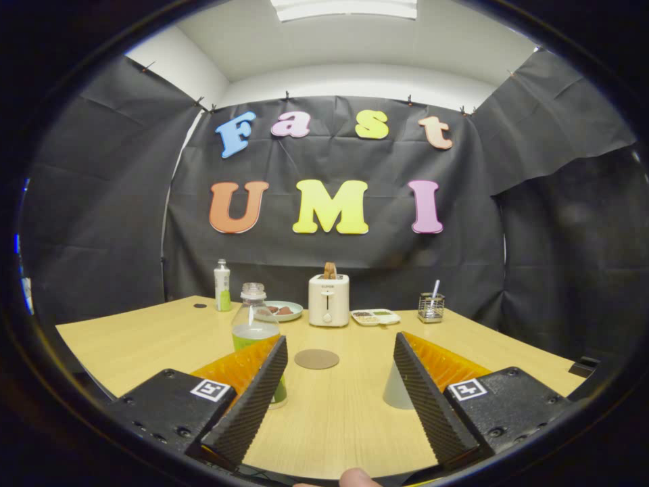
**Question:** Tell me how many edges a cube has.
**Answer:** 12 edges

**Question:** Estimate the real-world distance between the surface at (360,284) and the coaster at (316,358). Give it in centimetres. A rough figure will do. Return JSON.
**Answer:** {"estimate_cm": 55}

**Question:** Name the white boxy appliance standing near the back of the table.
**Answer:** a toaster

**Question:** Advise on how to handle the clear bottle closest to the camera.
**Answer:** Grip it gently around the middle and keep it upright so it doesn't get crushed or tip over.

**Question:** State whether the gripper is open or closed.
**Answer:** The gripper is open, with a wide gap between its jaws.

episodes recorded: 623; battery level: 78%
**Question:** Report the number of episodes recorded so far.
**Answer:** 623 episodes

